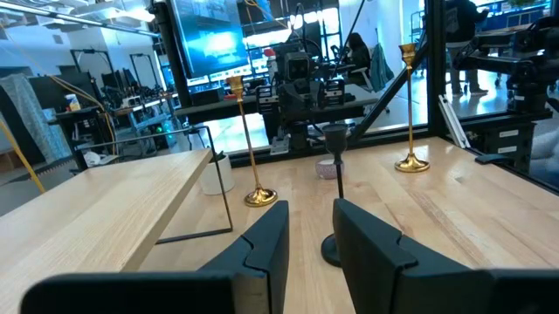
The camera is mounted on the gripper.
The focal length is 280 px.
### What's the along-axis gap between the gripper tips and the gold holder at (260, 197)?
397 mm from the fingertips.

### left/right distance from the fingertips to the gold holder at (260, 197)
Roughly 53 mm left for the gold holder at (260, 197).

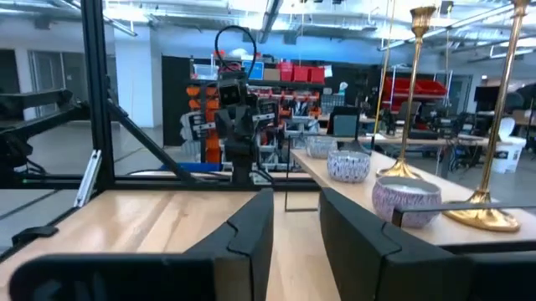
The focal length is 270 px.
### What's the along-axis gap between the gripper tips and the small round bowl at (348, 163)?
248 mm from the fingertips.

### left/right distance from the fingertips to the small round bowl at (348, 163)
Roughly 98 mm right for the small round bowl at (348, 163).

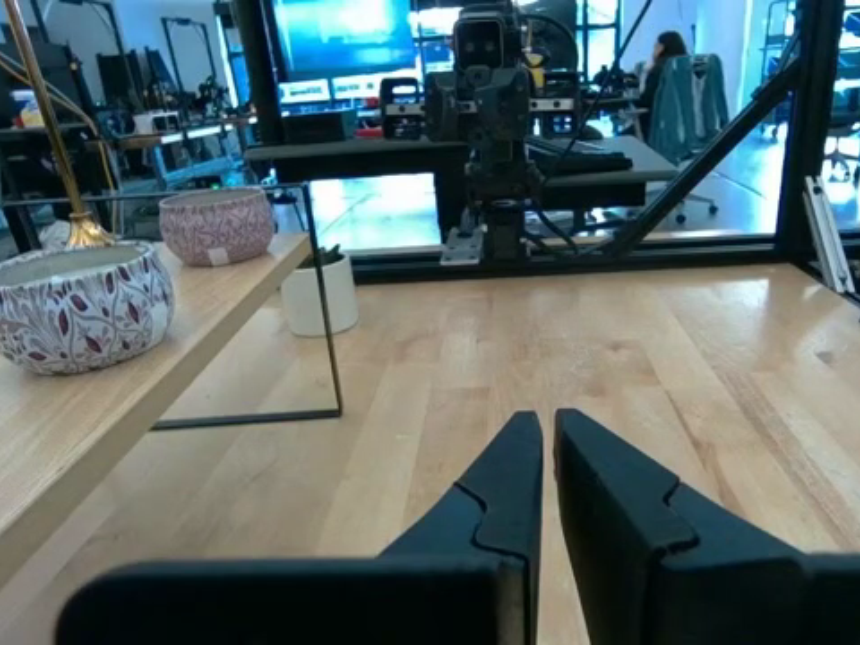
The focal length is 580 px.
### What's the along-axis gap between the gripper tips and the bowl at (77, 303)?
90 mm from the fingertips.

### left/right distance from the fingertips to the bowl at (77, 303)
Roughly 150 mm left for the bowl at (77, 303).

